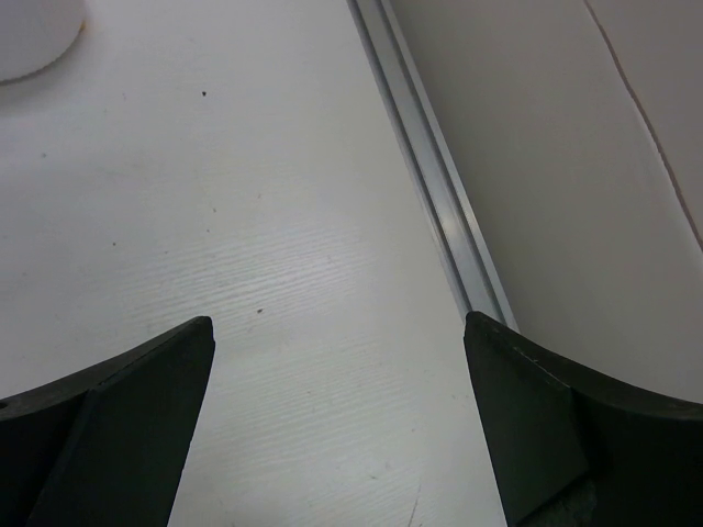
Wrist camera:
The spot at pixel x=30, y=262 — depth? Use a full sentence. The spot at pixel x=30, y=262 is at a depth of 289 mm.
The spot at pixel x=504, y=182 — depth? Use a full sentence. The spot at pixel x=504, y=182 is at a depth of 410 mm.
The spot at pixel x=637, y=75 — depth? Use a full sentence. The spot at pixel x=637, y=75 is at a depth of 287 mm.
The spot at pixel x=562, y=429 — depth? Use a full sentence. The spot at pixel x=562, y=429 is at a depth of 79 mm.
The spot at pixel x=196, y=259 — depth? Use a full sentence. The spot at pixel x=196, y=259 is at a depth of 323 mm.
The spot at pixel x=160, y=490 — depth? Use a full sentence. The spot at pixel x=160, y=490 is at a depth of 107 mm.
